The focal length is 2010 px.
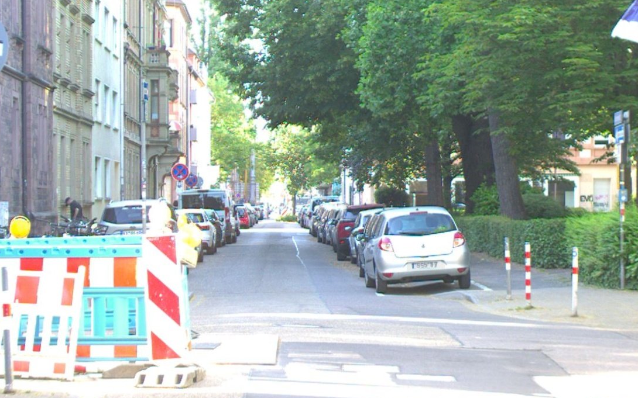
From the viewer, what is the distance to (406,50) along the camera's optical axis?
48970 millimetres

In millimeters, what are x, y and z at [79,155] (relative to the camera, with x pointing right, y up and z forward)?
(-7024, 1267, 58821)

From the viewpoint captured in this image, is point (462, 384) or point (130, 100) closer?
point (462, 384)

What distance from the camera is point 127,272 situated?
55.5 ft

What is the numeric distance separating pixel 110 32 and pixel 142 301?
170ft

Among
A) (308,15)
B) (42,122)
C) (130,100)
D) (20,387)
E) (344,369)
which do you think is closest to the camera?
(20,387)

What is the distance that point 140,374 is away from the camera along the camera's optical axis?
16743mm

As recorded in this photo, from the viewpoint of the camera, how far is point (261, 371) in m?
17.3

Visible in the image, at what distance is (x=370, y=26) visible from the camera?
53.9 metres

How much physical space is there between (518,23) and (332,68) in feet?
74.7

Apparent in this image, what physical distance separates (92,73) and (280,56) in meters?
13.1

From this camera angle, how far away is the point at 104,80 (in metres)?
65.9

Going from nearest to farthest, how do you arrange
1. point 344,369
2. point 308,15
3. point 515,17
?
point 344,369 → point 515,17 → point 308,15

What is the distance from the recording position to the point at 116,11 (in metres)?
71.4

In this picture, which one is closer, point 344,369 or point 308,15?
point 344,369

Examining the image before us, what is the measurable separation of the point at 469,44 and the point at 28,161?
36.1 ft

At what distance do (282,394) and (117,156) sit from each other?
56302 mm

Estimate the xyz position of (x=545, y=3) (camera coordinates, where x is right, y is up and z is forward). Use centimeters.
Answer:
(470, 404, 4183)

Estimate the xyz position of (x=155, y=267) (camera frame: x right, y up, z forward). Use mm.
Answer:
(-1381, -577, 16903)

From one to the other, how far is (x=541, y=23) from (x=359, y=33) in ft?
54.9

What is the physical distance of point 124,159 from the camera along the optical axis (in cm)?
7508

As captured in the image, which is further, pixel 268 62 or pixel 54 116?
pixel 268 62

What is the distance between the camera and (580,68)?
137 feet
